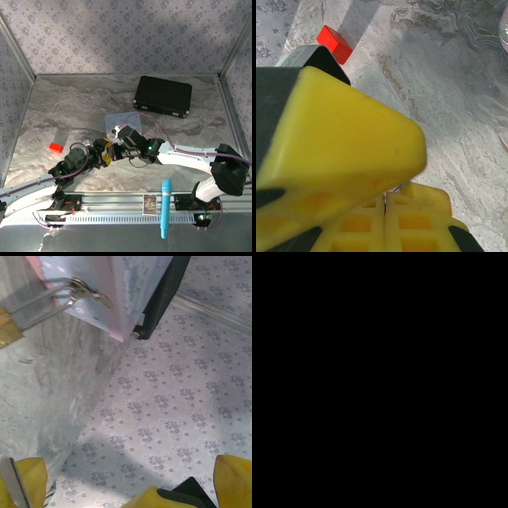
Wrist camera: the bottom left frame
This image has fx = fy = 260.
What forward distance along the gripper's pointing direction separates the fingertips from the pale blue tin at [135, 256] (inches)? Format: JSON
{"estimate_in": 4.1}
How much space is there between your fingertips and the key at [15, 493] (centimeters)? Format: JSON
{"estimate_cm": 3.9}
